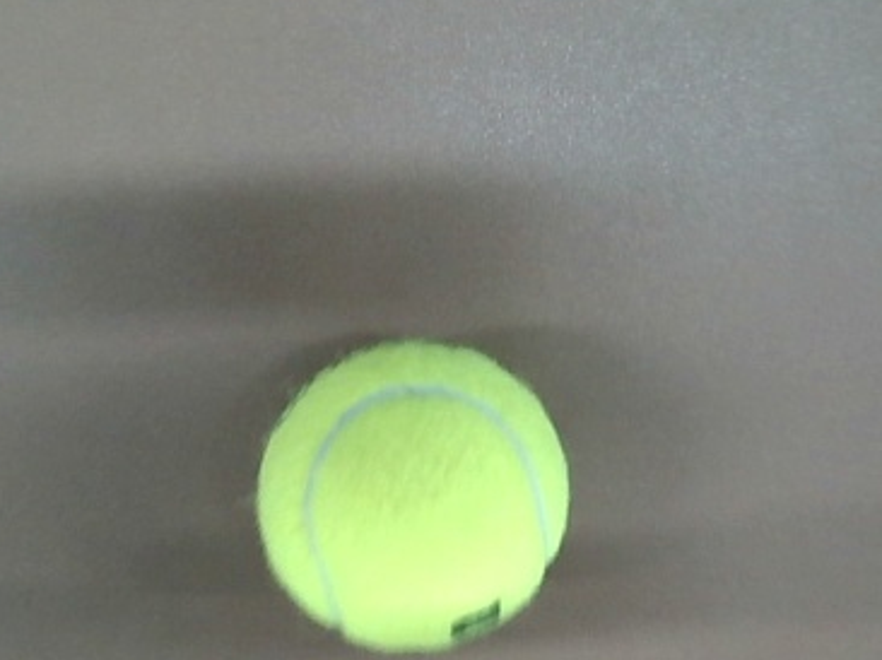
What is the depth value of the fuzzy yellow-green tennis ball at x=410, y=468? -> About 183 millimeters.
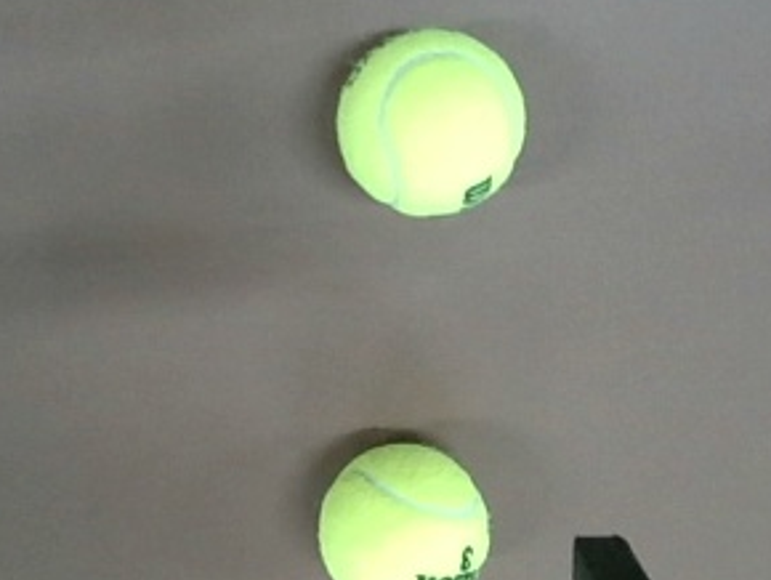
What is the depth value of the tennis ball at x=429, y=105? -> About 350 millimeters.
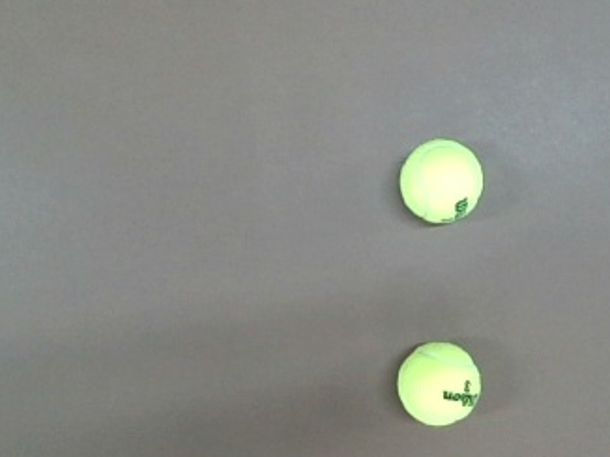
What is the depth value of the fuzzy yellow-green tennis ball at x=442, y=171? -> About 569 millimeters.
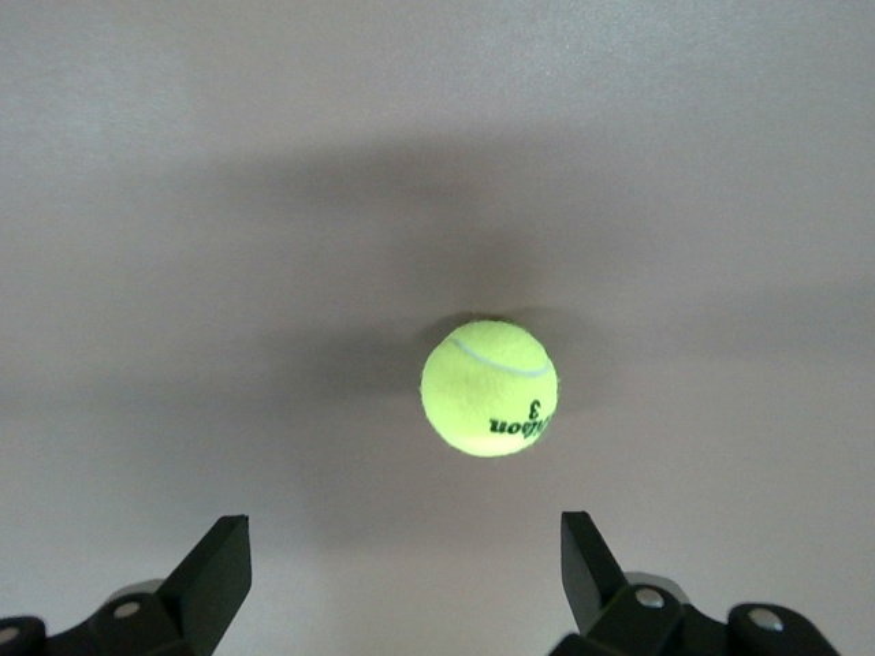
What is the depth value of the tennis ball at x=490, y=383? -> About 242 millimeters.
